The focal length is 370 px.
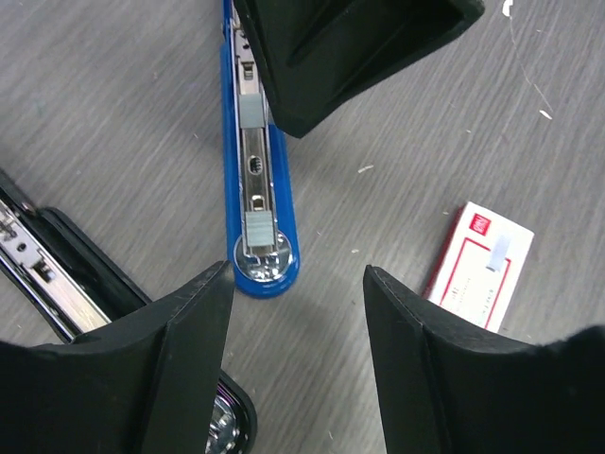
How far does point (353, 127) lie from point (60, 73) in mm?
176

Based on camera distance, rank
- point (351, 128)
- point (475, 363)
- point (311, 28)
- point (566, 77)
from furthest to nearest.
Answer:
point (566, 77), point (351, 128), point (311, 28), point (475, 363)

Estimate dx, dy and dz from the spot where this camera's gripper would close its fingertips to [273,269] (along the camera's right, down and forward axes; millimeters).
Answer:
(-12, 3, 32)

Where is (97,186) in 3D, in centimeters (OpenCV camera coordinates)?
(-11.1, -2.3, 20.0)

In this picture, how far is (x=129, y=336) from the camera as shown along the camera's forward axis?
7.4 centimetres

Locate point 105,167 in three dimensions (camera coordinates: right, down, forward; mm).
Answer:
(-109, -33, 203)

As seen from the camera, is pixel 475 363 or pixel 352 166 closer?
pixel 475 363

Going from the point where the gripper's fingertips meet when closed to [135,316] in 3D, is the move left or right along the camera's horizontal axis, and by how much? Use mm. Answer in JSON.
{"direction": "left", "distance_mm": 38}

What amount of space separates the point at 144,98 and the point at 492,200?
0.211 meters

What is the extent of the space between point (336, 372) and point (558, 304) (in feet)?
0.414

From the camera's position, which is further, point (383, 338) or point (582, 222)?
point (582, 222)

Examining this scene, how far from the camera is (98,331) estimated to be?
3.13 inches

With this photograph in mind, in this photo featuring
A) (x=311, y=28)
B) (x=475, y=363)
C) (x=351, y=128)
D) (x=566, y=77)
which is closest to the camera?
(x=475, y=363)

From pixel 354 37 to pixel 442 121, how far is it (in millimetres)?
136

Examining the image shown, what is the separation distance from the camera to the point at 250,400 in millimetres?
174

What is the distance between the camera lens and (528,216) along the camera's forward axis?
0.211 m

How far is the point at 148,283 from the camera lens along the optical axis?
0.187 meters

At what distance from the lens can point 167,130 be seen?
211 millimetres

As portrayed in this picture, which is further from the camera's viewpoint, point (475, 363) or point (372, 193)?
point (372, 193)

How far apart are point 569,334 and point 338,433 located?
0.132m

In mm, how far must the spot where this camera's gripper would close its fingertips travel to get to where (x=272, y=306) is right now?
47

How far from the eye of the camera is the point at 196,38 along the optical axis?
23.0cm

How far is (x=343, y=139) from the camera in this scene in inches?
8.54

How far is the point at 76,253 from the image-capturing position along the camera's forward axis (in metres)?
0.179

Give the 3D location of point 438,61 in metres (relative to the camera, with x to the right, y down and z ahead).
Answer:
(0.087, -0.107, 0.237)

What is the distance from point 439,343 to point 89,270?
16.4cm

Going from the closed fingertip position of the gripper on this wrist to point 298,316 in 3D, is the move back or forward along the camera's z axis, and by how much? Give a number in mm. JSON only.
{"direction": "forward", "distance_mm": 38}
